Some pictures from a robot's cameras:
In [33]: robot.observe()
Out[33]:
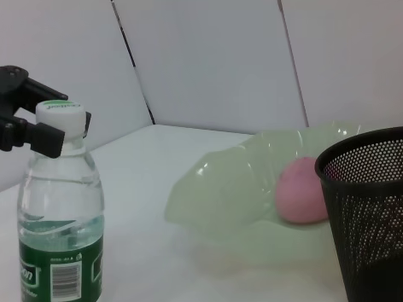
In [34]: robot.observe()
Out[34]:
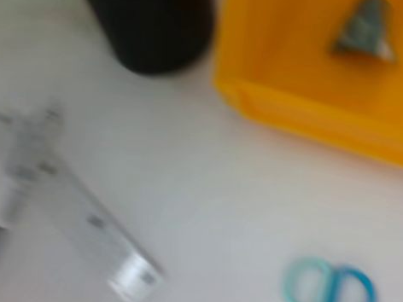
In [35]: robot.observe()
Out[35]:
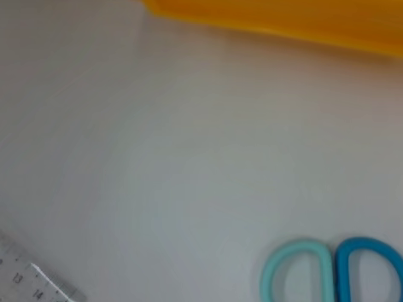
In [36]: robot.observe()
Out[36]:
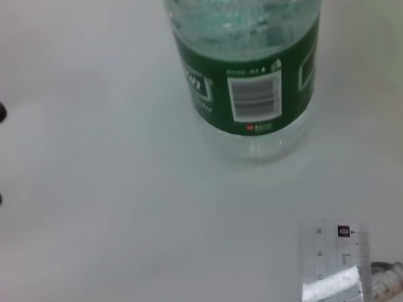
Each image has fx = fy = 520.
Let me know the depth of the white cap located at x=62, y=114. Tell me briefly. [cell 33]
Measured from the camera, the white cap located at x=62, y=114 is 12.9 in away.
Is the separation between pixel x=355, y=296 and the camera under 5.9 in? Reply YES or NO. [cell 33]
NO.
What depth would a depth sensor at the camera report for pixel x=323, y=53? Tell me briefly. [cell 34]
Relative to the camera, pixel x=323, y=53 sits at a depth of 13.3 in.
